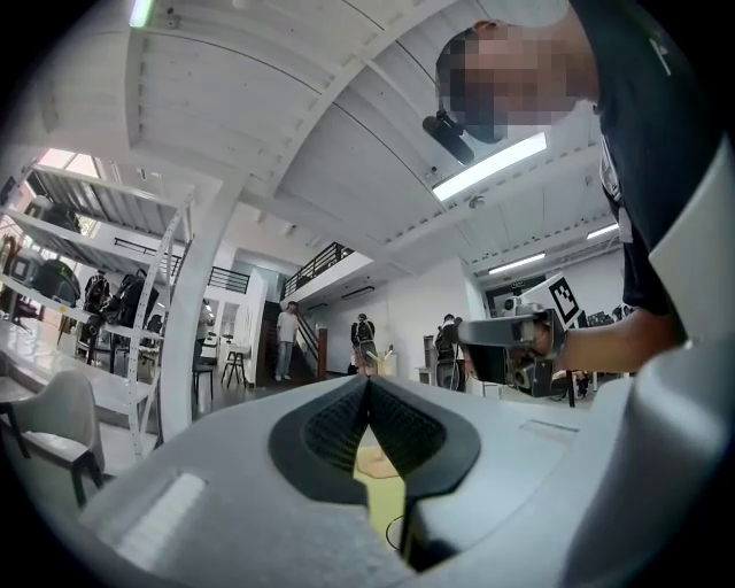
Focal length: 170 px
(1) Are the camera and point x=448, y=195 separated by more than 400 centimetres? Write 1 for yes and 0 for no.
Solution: 0
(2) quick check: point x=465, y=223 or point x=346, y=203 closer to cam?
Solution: point x=346, y=203
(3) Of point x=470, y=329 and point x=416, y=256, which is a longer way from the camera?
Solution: point x=416, y=256
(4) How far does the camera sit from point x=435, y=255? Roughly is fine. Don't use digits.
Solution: three hundred fifty-nine centimetres
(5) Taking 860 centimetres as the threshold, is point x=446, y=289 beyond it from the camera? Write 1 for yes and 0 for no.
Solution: 0
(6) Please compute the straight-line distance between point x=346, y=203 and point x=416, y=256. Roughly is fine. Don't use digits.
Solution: one hundred ninety-seven centimetres
